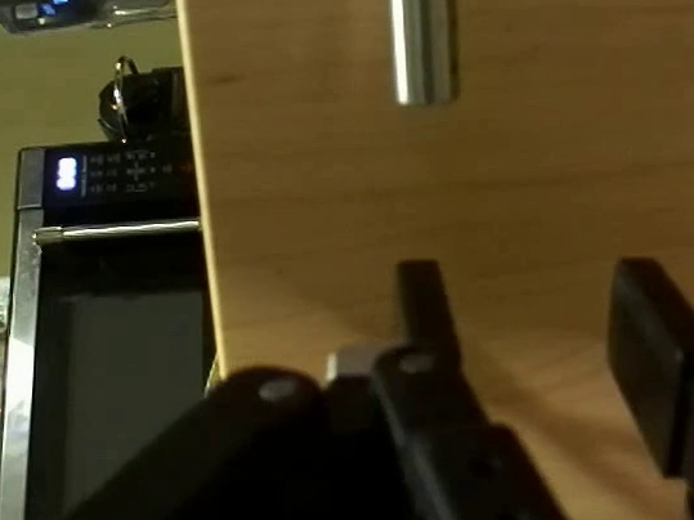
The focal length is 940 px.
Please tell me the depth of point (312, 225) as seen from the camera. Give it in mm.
I'd say 189 millimeters.

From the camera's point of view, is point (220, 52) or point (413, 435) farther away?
Point (220, 52) is more distant.

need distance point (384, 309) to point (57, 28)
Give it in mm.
898 millimeters

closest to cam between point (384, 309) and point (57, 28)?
Point (384, 309) sits closer.

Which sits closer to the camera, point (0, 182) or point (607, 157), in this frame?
The closer one is point (607, 157).

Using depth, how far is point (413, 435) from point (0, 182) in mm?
Roughly 4709 millimeters in a straight line.

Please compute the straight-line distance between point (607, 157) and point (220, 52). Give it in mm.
Close to 77 millimeters.

